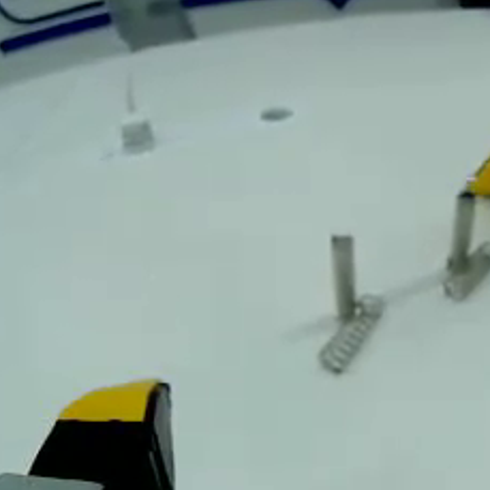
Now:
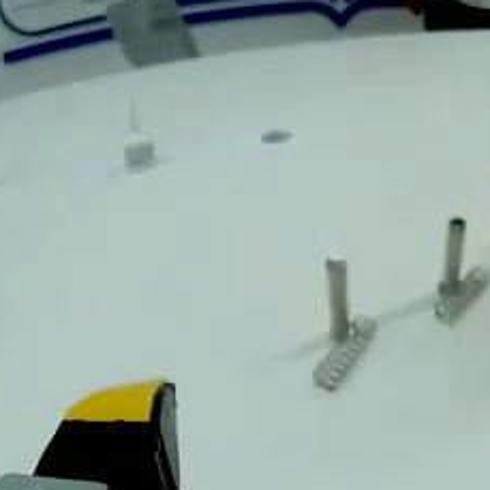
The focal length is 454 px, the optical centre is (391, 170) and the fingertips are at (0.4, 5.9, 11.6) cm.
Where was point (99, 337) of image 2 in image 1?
[96, 326]
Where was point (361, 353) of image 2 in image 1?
[368, 333]
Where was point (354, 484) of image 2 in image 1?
[361, 471]
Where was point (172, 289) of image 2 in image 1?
[171, 273]
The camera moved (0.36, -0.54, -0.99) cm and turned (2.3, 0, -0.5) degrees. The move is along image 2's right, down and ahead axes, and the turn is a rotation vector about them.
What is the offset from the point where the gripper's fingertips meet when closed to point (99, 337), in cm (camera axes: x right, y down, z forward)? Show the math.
Same point in image 1: (96, 326)
Lens distortion: too large to triangulate
Depth ≈ 24.8 cm
Right of the camera ≈ -20.0 cm
Down from the camera ≈ 11.4 cm
From the fingertips = (right, down, depth) − fingertips = (-20.0, 11.4, 24.8) − (0.4, 5.9, 11.6) = (-20.4, 5.5, 13.2) cm
If I closed now, would that point be between the fingertips? no
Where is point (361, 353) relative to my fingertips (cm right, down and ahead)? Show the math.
Same point in image 1: (368, 333)
Lens distortion: too large to triangulate
Depth ≈ 26.0 cm
Right of the camera ≈ -1.9 cm
Down from the camera ≈ 11.1 cm
From the fingertips = (right, down, depth) − fingertips = (-1.9, 11.1, 26.0) − (0.4, 5.9, 11.6) = (-2.3, 5.2, 14.4) cm
If I closed now, would that point be between the fingertips? no
